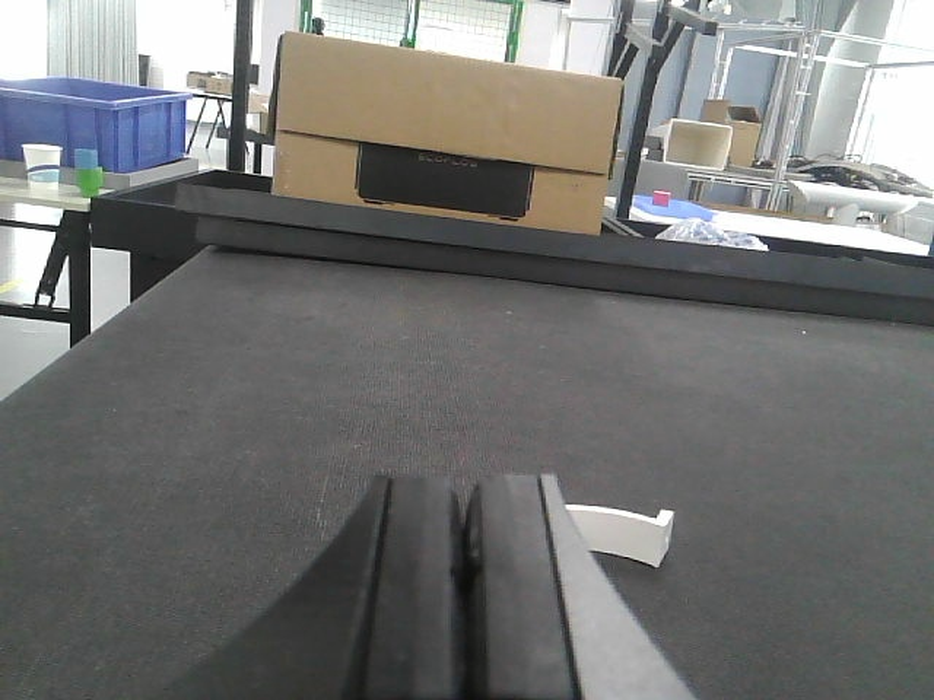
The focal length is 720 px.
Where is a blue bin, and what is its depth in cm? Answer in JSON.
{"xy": [134, 124], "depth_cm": 156.7}
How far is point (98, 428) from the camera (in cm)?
47.9
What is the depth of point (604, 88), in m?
0.976
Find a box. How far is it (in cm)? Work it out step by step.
Pixel: (419, 131)
Edges: (277, 112), (611, 158)
Size in pixels = √((611 − 277)² + (158 − 112)²) = 337 px
True size ≈ 45.6 cm
Distance from the camera = focal length × true size ÷ size in pixels = 720 × 45.6 ÷ 337 = 97.4 cm
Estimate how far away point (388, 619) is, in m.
0.081
